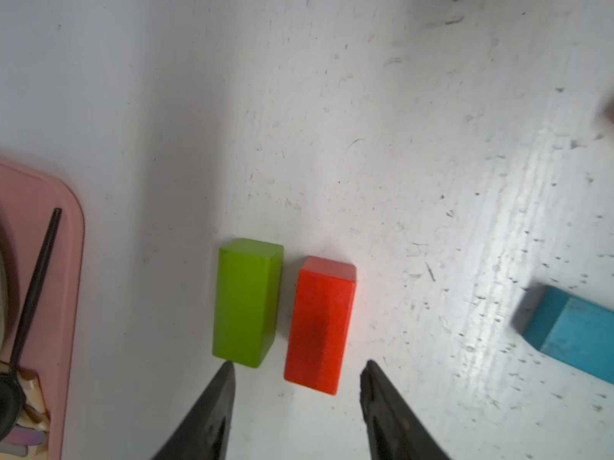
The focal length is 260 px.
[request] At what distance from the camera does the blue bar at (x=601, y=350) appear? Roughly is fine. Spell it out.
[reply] one hundred twenty-four millimetres
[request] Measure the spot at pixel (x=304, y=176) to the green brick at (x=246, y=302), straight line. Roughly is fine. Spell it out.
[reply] seventy-five millimetres
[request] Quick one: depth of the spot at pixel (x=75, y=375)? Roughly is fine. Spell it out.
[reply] two hundred fourteen millimetres
